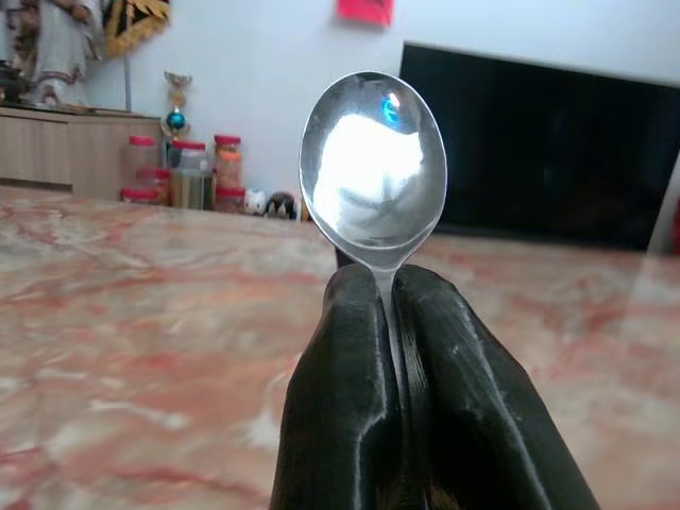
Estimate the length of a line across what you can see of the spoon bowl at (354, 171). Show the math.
Actual size ≈ 4.1 cm
Opposite edges: (301, 171), (444, 171)
Size in the image = 444 − 301 = 143 px
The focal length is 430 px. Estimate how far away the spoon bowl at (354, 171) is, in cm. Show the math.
Depth = focal length × actual size ÷ size in the image = 430 × 4.1 ÷ 143 = 12.3 cm
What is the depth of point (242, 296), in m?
0.533
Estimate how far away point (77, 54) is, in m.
1.357
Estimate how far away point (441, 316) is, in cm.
7.2
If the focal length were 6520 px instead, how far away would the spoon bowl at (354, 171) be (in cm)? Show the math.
Depth = focal length × actual size ÷ size in the image = 6520 × 4.1 ÷ 143 = 186.9 cm
